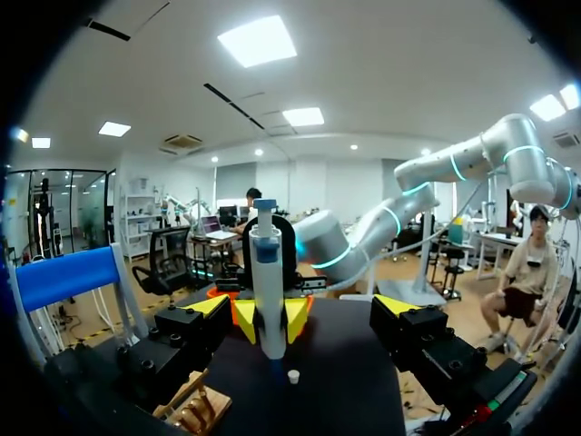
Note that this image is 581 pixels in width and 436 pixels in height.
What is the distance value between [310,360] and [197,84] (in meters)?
2.703

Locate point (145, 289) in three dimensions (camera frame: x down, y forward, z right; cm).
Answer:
(53.5, 120.2, -132.5)

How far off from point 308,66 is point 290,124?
1.681 m

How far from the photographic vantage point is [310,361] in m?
0.357

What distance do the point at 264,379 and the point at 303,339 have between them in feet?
0.547

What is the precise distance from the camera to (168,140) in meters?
3.089

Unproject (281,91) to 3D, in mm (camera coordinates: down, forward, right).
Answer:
(-1781, 2065, -234)

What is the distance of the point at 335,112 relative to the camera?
265.2 centimetres

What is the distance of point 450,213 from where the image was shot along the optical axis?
172.92 inches

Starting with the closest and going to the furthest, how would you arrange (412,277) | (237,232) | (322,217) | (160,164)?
(322,217) < (237,232) < (412,277) < (160,164)

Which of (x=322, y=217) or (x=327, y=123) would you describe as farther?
(x=327, y=123)

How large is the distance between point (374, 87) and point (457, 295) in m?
2.901

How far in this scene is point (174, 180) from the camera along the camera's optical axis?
452.2 cm

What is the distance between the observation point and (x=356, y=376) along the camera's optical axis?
11.70 inches

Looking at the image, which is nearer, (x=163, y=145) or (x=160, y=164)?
(x=163, y=145)

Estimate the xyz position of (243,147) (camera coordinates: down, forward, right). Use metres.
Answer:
(-1.867, 4.122, -1.313)

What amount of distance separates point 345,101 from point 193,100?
2.149 metres

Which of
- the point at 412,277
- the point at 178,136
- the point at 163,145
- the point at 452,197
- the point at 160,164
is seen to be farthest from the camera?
the point at 452,197

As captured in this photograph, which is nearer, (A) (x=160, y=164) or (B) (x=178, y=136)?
(B) (x=178, y=136)

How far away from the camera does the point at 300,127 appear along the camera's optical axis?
3.340 meters

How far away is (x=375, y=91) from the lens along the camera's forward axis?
1906 millimetres

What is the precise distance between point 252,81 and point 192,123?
1.591m

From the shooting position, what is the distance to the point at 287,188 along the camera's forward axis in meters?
5.472
